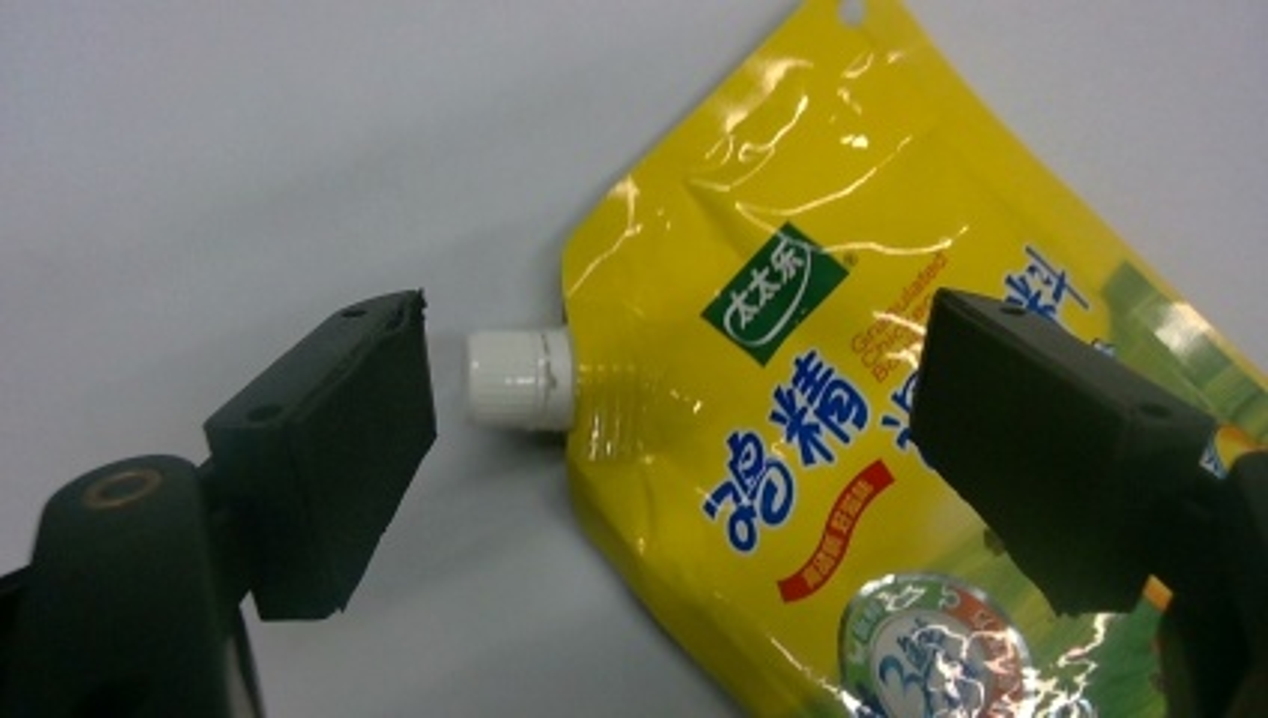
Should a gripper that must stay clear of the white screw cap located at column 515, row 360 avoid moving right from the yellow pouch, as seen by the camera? no
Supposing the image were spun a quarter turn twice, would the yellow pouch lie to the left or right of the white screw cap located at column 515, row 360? left
